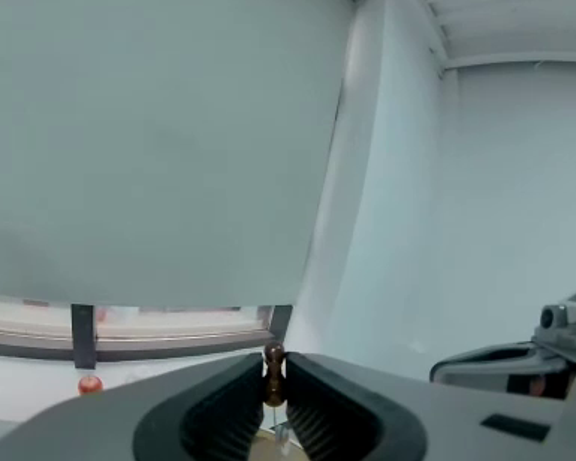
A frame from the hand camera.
What's the depth to the spot at (145, 51)? Round it. Write numbers in words.

Fifty-three centimetres.

Find out if the spot at (344, 205) is farther than 70 centimetres from the camera

Yes.

What is the depth value of the spot at (469, 184)? Round it. Write numbers in words.

One hundred forty-six centimetres.

